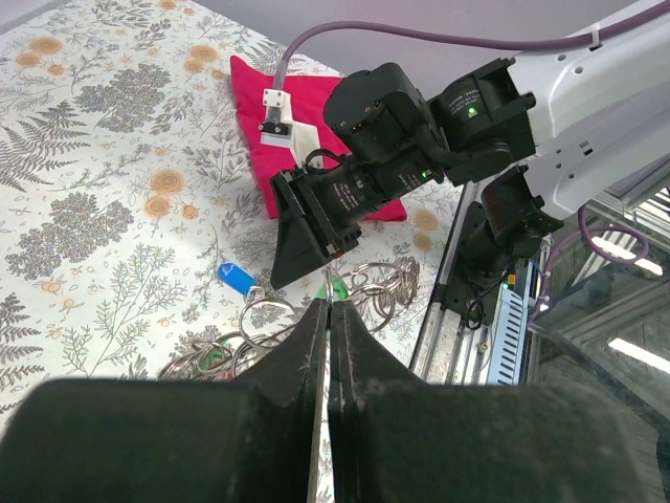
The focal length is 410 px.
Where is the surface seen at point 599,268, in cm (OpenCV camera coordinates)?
(41.7, 1.9, 64.2)

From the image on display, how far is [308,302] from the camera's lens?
1.577 feet

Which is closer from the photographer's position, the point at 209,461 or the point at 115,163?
the point at 209,461

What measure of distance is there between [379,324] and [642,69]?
1.113 feet

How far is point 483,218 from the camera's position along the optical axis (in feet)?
2.014

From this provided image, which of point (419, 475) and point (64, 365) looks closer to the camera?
point (419, 475)

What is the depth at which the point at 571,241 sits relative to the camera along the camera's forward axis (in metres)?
0.660

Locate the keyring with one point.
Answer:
[379, 285]

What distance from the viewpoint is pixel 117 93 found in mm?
572

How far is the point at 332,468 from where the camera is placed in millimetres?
61

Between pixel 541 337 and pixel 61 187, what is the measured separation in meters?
0.632

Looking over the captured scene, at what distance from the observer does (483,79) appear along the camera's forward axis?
33.3 centimetres

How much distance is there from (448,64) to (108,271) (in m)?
0.624

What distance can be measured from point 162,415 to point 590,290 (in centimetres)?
70.5

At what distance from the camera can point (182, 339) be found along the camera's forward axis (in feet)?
1.381

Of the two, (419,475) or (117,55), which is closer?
(419,475)

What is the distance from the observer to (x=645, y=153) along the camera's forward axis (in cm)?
37.6

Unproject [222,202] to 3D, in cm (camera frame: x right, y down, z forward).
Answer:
(-14.7, -6.9, 52.1)
